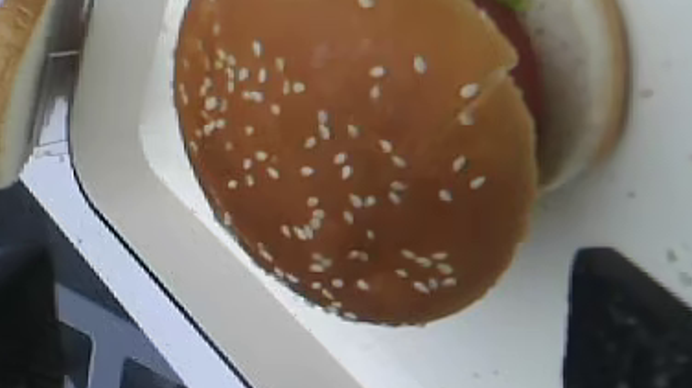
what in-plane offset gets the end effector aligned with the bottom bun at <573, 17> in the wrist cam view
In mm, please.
56 millimeters right, then 14 millimeters up.

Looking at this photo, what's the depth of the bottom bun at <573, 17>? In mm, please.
191 millimeters.

